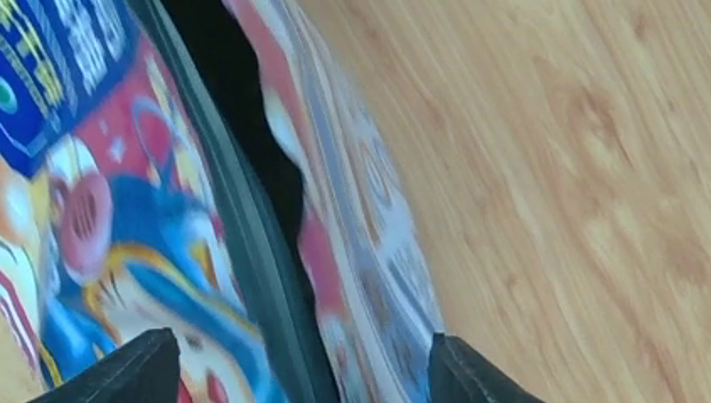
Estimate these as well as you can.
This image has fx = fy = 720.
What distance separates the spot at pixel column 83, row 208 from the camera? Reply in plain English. The image puts the spot at pixel column 83, row 208 at a depth of 211mm.
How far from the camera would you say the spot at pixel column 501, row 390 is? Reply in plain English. The depth at the spot at pixel column 501, row 390 is 105mm.
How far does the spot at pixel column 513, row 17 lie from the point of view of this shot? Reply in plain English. The depth of the spot at pixel column 513, row 17 is 479mm.
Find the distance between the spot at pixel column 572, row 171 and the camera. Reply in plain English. The spot at pixel column 572, row 171 has a depth from the camera of 480mm.
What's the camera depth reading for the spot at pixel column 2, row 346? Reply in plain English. From the lens, the spot at pixel column 2, row 346 is about 374mm away.
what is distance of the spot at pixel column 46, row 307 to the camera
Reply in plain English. The estimated depth of the spot at pixel column 46, row 307 from the camera is 240mm.
